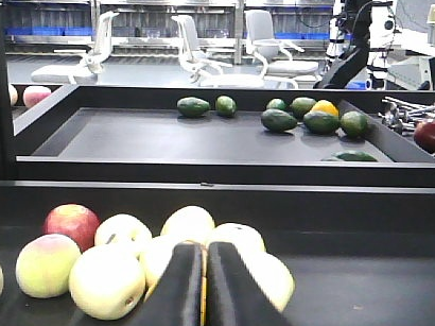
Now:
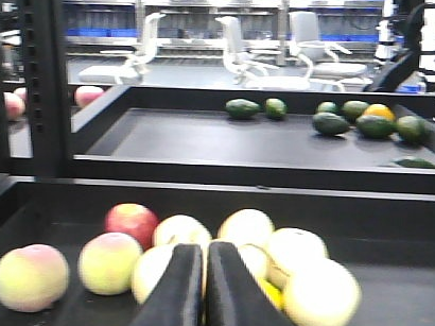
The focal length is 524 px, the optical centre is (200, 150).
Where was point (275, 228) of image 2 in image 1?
[216, 224]
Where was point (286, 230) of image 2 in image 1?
[227, 226]
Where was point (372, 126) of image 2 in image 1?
[319, 122]
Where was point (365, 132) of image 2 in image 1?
[312, 127]
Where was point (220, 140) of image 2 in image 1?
[169, 139]
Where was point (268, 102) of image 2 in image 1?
[219, 100]
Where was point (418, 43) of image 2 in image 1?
[367, 40]
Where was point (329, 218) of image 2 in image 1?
[270, 212]
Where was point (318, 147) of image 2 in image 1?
[266, 143]
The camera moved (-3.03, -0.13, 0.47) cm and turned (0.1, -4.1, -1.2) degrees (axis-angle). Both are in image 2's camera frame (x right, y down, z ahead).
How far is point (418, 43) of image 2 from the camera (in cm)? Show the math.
In image 1: (367, 40)
Lens distortion: small
With the camera's turn undone = (367, 40) rotated by (-0.1, 4.1, 1.2) degrees = (412, 42)
Shift in x = 412 − 418 = -6 px, too small to triangulate
Depth by eye ≈ 231.0 cm
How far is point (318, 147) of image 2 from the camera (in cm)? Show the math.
In image 1: (266, 143)
Lens distortion: small
With the camera's turn undone = (266, 143) rotated by (-0.1, 4.1, 1.2) degrees = (305, 146)
Shift in x = 305 − 318 = -13 px
Pixels from centre = 305 − 200 = 105 px
Depth = (focal length × move right − pixels from centre × move ahead) / shift = (524 × (-3.03) − 105 × 0.47) / (-13) = (-1587.72 − 49.35) / (-13) = -1637.07 / (-13) = 125.9 cm
